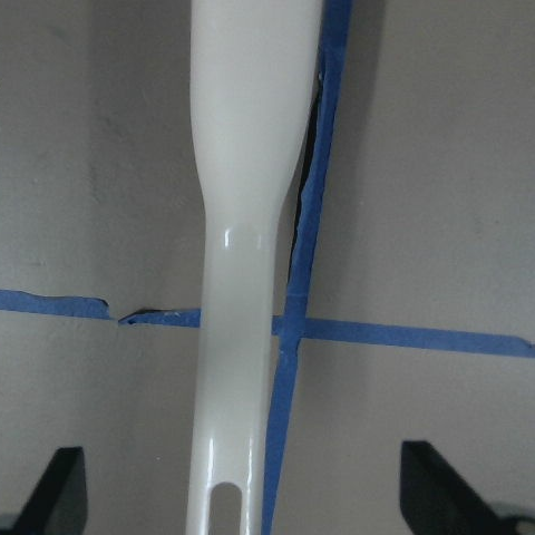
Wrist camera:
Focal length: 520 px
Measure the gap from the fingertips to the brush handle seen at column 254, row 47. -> 124 millimeters
